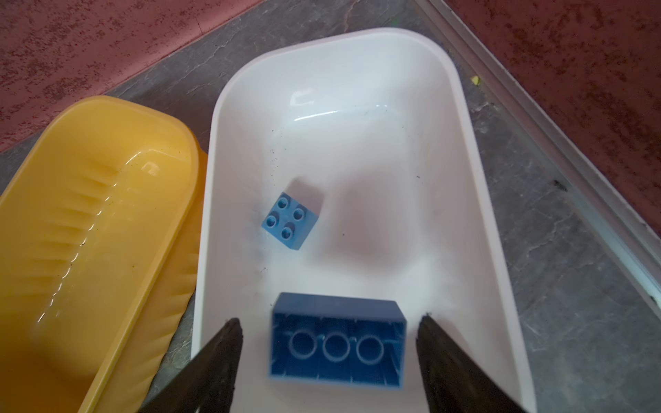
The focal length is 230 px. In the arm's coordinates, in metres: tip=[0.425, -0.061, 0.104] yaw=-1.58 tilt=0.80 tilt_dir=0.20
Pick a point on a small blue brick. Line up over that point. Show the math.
Small blue brick: at (290, 220)
Going straight down, the gripper lands at: (348, 308)
Error right in the image ≈ -0.041 m
Error up in the image ≈ 0.061 m
Image right, in the arm's axes = (cos(yaw), sin(yaw)) = (cos(-1.58), sin(-1.58)) = (-0.009, -1.000)
Image up, in the arm's axes = (-sin(yaw), cos(yaw)) = (1.000, -0.009)
Move = error right × image right + error up × image up = -0.041 × (-0.009, -1.000) + 0.061 × (1.000, -0.009) = (0.061, 0.040) m
Goal = tip + move = (0.425, -0.061) + (0.061, 0.040) = (0.486, -0.021) m
Distance to move = √(0.061² + 0.040²) = 0.073 m
Already lined up (within 0.02 m)? 0.073 ≥ 0.02, so no
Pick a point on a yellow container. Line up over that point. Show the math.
Yellow container: at (104, 190)
Going straight down, the gripper lands at: (348, 308)
Error right in the image ≈ -0.245 m
Error up in the image ≈ 0.103 m
Image right, in the arm's axes = (cos(yaw), sin(yaw)) = (cos(-1.58), sin(-1.58)) = (-0.009, -1.000)
Image up, in the arm's axes = (-sin(yaw), cos(yaw)) = (1.000, -0.009)
Move = error right × image right + error up × image up = -0.245 × (-0.009, -1.000) + 0.103 × (1.000, -0.009) = (0.105, 0.244) m
Goal = tip + move = (0.425, -0.061) + (0.105, 0.244) = (0.530, 0.183) m
Distance to move = √(0.105² + 0.244²) = 0.266 m
Already lined up (within 0.02 m)? 0.266 ≥ 0.02, so no
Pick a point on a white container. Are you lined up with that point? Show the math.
White container: at (341, 122)
Going straight down, the gripper lands at: (348, 308)
Error right in the image ≈ 0.000 m
Error up in the image ≈ 0.148 m
Image right, in the arm's axes = (cos(yaw), sin(yaw)) = (cos(-1.58), sin(-1.58)) = (-0.009, -1.000)
Image up, in the arm's axes = (-sin(yaw), cos(yaw)) = (1.000, -0.009)
Move = error right × image right + error up × image up = 0.000 × (-0.009, -1.000) + 0.148 × (1.000, -0.009) = (0.148, -0.001) m
Goal = tip + move = (0.425, -0.061) + (0.148, -0.001) = (0.573, -0.062) m
Distance to move = √(0.148² + (-0.001)²) = 0.148 m
Lined up (within 0.02 m)? 0.148 ≥ 0.02, so no
